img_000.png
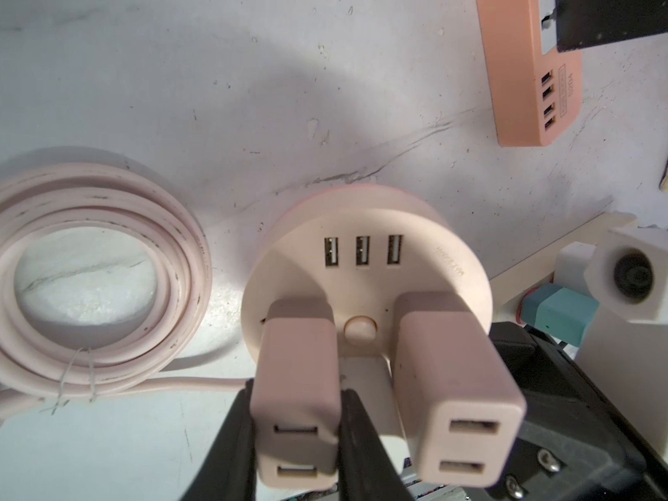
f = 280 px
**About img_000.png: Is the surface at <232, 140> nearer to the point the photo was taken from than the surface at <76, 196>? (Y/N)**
N

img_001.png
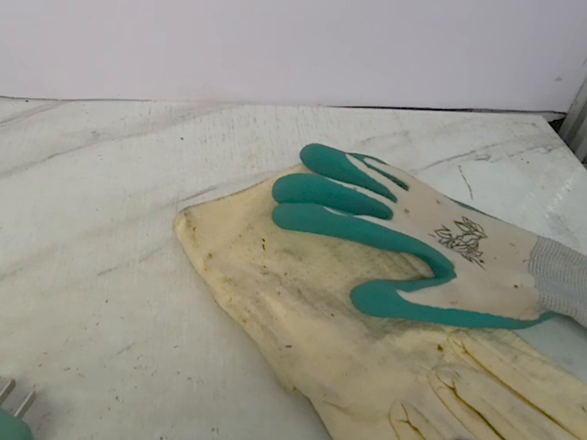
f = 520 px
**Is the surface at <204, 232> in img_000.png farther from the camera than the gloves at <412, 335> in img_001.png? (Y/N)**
N

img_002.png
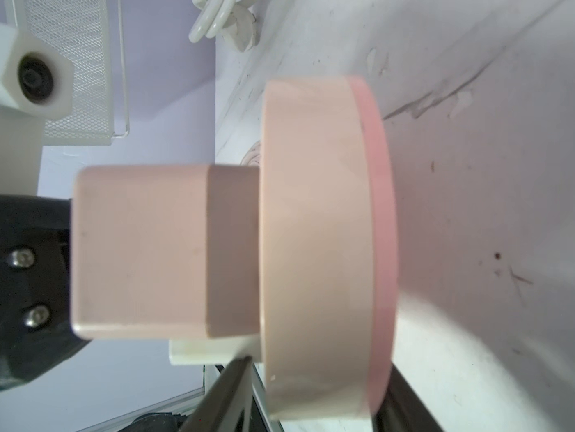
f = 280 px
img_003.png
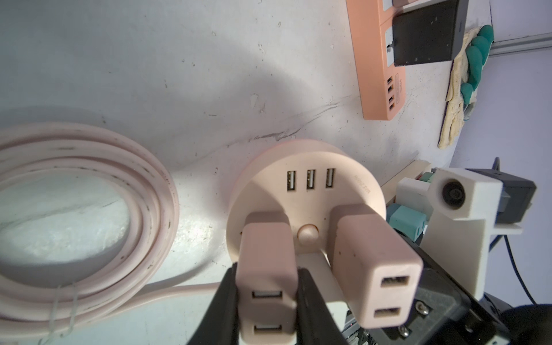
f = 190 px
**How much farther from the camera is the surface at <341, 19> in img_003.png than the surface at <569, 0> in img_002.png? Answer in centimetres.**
12.7 cm

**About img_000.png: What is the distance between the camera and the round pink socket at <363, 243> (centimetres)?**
10.6 cm

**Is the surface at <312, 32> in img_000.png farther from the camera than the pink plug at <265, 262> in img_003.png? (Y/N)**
Y

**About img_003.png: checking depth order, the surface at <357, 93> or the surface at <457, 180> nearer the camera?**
the surface at <457, 180>

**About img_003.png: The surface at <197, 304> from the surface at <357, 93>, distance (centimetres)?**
27.0 cm

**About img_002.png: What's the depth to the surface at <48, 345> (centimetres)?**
11.9 cm

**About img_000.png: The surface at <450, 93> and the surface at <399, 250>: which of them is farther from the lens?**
the surface at <450, 93>

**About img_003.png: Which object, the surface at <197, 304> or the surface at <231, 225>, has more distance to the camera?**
the surface at <197, 304>

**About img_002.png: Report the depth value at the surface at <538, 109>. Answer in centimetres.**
7.5 cm

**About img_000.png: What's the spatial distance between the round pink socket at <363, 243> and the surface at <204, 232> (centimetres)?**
9.2 cm

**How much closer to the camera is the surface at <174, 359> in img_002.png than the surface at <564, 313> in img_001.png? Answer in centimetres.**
25.8 cm

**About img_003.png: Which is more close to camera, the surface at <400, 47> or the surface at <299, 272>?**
the surface at <299, 272>

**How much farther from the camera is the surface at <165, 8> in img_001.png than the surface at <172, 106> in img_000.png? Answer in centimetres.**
27.8 cm

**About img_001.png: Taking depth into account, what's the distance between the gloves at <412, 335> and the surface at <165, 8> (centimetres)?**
28.8 cm

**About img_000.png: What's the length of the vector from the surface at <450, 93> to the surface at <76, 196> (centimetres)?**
22.7 cm

